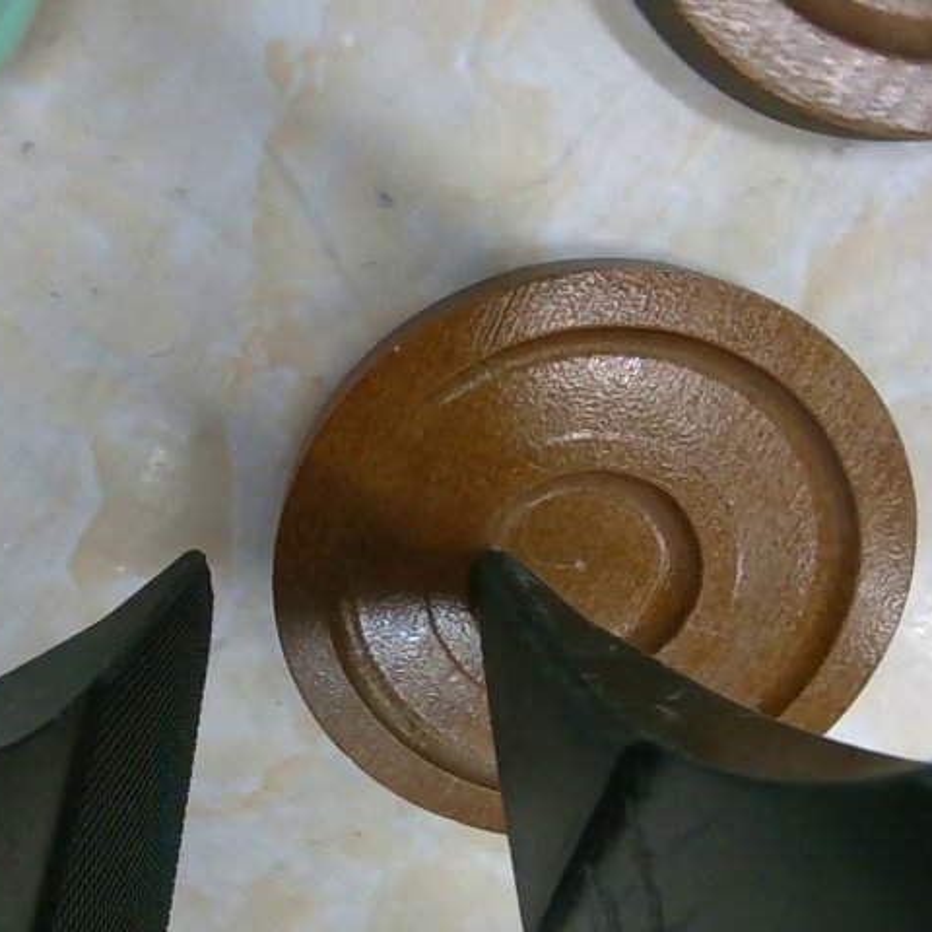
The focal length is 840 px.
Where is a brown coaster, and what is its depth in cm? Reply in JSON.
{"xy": [606, 422], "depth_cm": 13.6}
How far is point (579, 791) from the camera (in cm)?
8.2
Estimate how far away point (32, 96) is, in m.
0.13
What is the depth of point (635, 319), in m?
0.13
